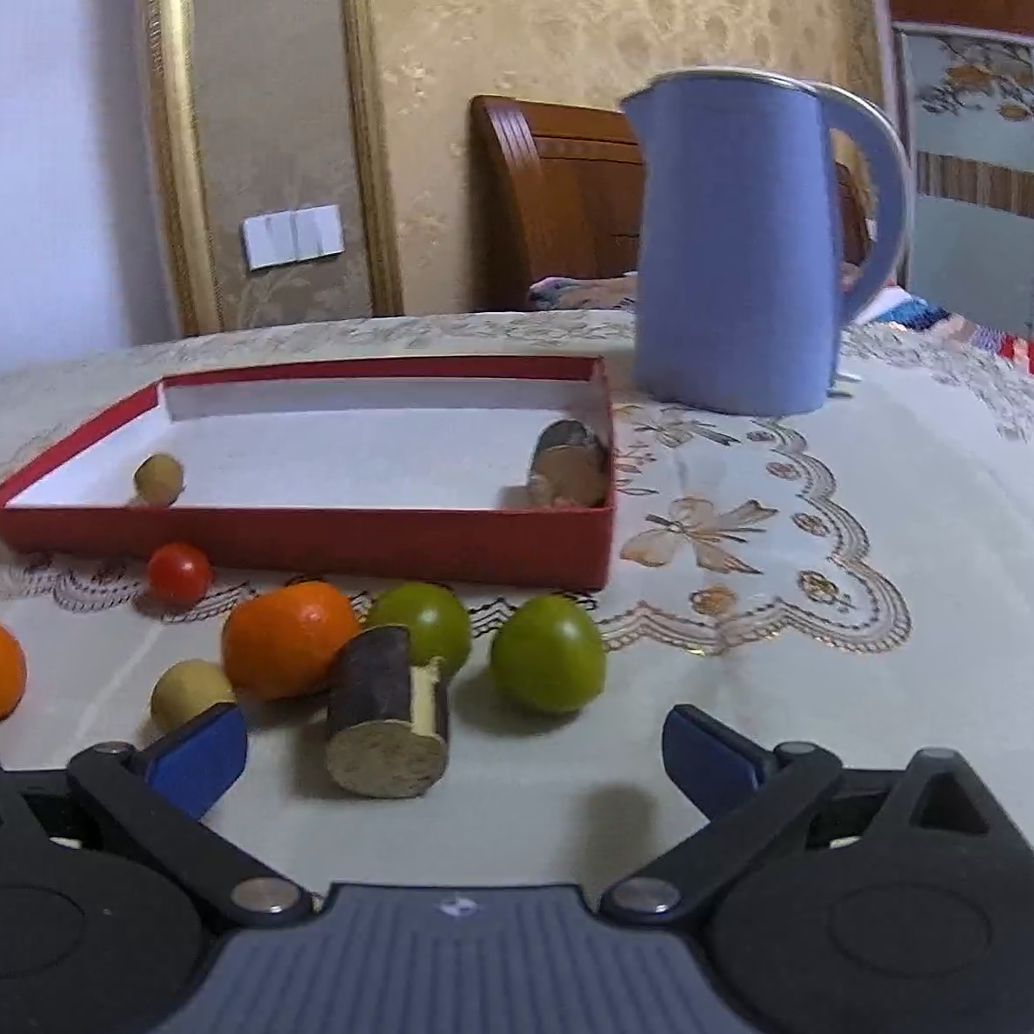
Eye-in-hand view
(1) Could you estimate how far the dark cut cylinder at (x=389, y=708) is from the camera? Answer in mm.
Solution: 156 mm
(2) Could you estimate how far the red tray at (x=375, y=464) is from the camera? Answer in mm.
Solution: 348 mm
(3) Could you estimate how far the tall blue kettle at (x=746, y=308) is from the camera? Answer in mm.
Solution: 364 mm
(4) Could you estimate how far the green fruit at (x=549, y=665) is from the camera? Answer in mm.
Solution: 179 mm
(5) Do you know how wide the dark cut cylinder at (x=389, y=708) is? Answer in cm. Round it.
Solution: 3 cm
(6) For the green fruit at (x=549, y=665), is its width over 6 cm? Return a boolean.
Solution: False
